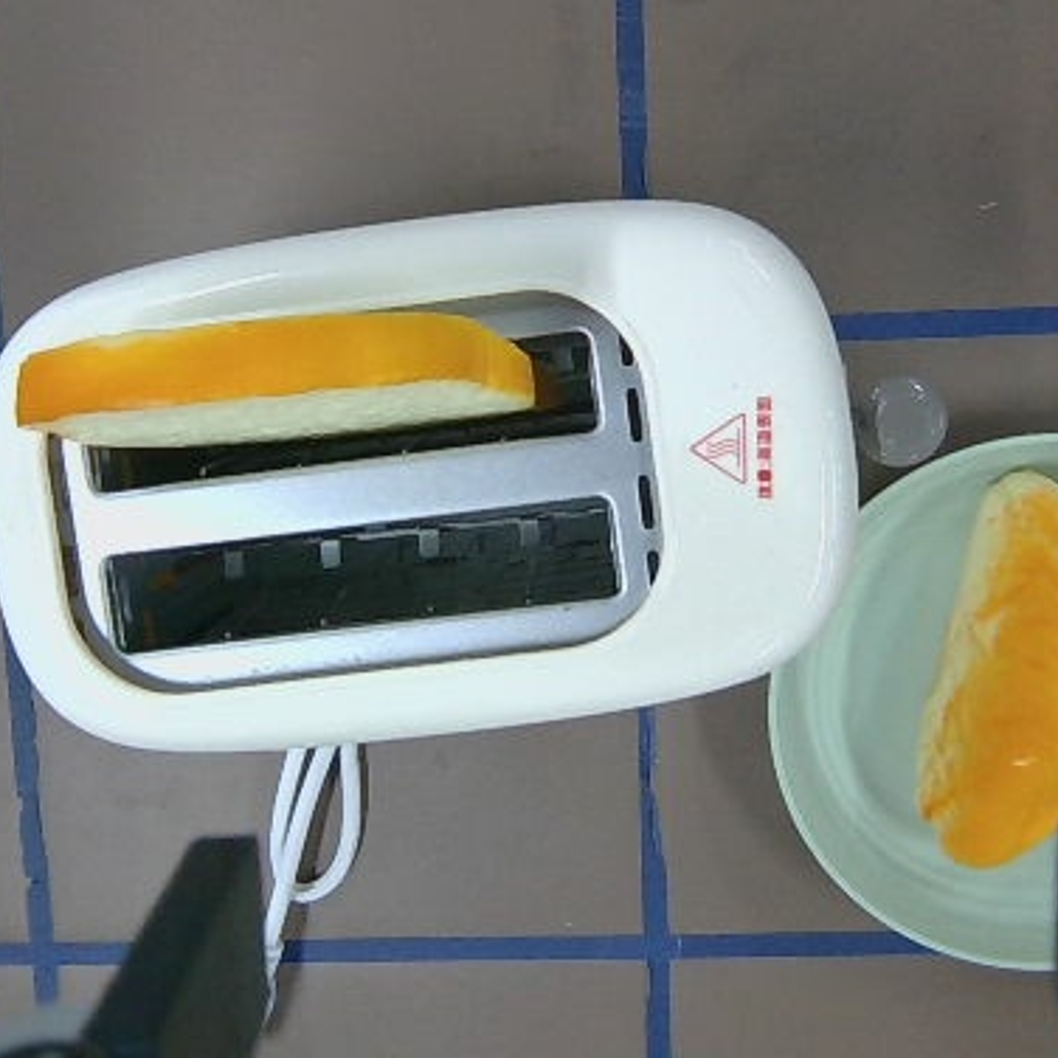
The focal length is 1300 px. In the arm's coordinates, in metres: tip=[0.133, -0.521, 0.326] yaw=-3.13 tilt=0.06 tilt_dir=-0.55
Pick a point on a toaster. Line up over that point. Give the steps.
Toaster: at (626, 544)
Going straight down, the gripper lands at: (640, 575)
Gap right in the picture ≈ -0.004 m
Gap up in the picture ≈ 0.008 m
Picture right, in the arm's axes = (cos(yaw), sin(yaw)) = (cos(-3.13), sin(-3.13)) = (-1.000, -0.012)
Picture up, in the arm's axes = (-sin(yaw), cos(yaw)) = (0.012, -1.000)
Move = gap right × picture right + gap up × picture up = -0.004 × (-1.000, -0.012) + 0.008 × (0.012, -1.000) = (0.004, -0.008) m
New position = tip + move = (0.133, -0.521) + (0.004, -0.008) = (0.137, -0.529) m
Length of the move = √(0.004² + (-0.008)²) = 0.009 m
Lined up to begin with (within 0.02 m)? 0.009 < 0.02, so yes
